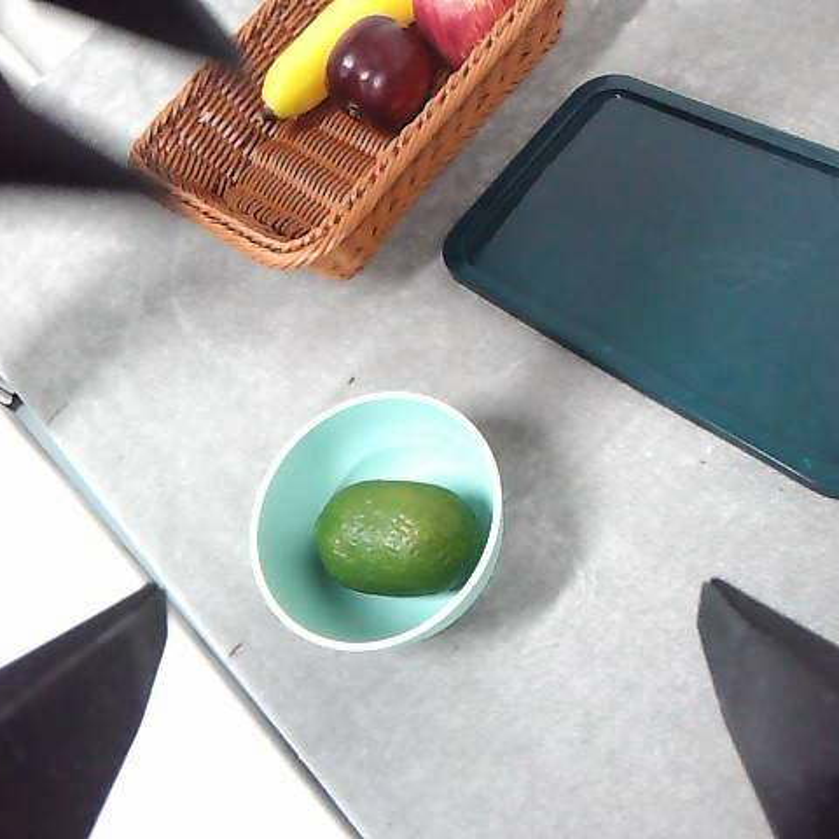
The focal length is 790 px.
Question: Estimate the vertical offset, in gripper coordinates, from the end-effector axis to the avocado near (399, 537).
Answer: 10.1 cm down

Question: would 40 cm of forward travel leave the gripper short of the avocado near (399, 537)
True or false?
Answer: false

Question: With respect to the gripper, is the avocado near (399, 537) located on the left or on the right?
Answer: left

